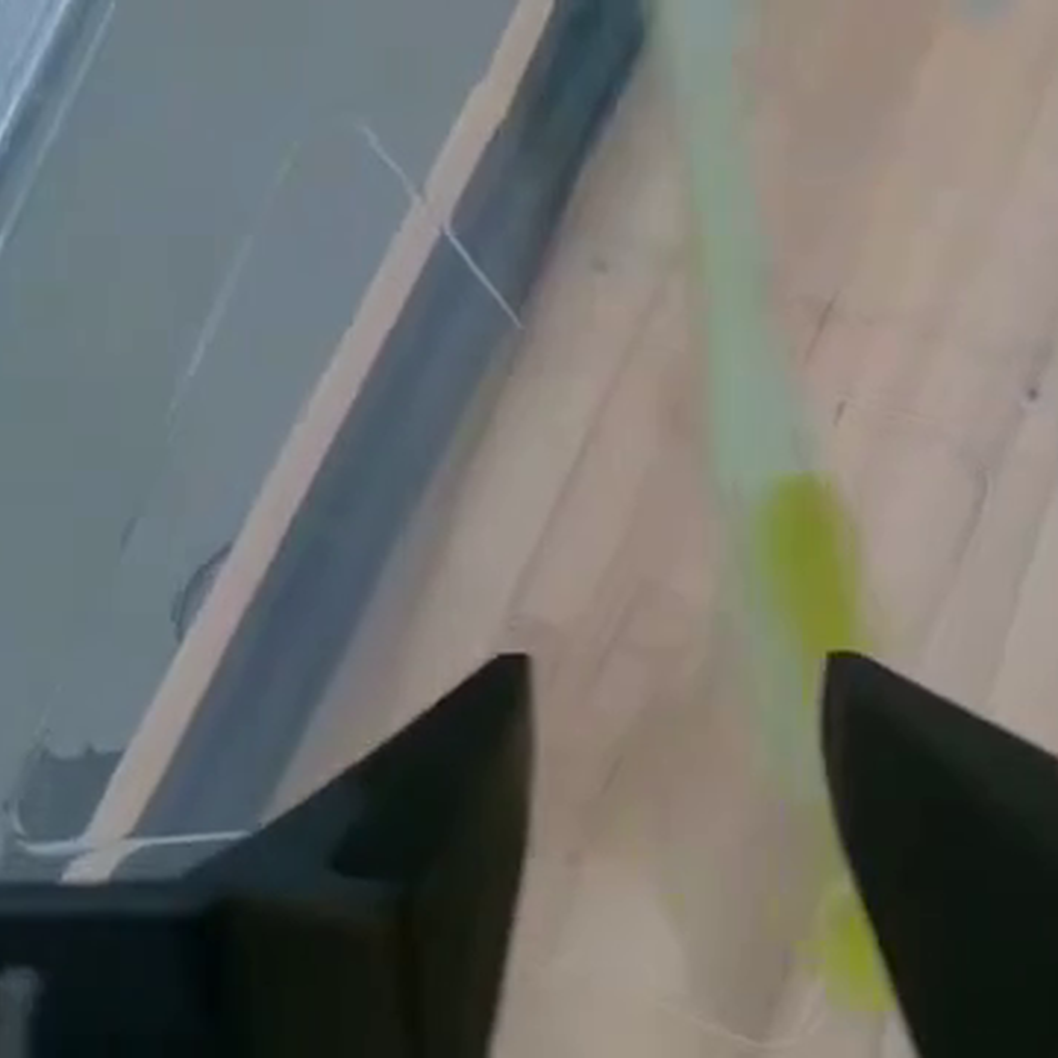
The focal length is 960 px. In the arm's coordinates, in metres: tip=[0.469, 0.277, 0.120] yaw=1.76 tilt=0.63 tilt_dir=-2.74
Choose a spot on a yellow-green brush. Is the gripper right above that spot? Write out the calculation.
Yellow-green brush: pixel (783, 512)
Spot straight below the gripper: (721, 750)
Gap right in the image ≈ 0.017 m
Gap up in the image ≈ 0.055 m
Image right, in the arm's axes = (cos(yaw), sin(yaw)) = (cos(1.76), sin(1.76)) = (-0.188, 0.982)
Image up, in the arm's axes = (-sin(yaw), cos(yaw)) = (-0.982, -0.188)
Move = gap right · image right + gap up · image up = 0.017 · (-0.188, 0.982) + 0.055 · (-0.982, -0.188) = (-0.057, 0.006) m
Target = tip + move = (0.469, 0.277) + (-0.057, 0.006) = (0.412, 0.283) m
Distance to move = √((-0.057)² + 0.006²) = 0.057 m
Lined up (within 0.02 m)? 0.057 ≥ 0.02, so no
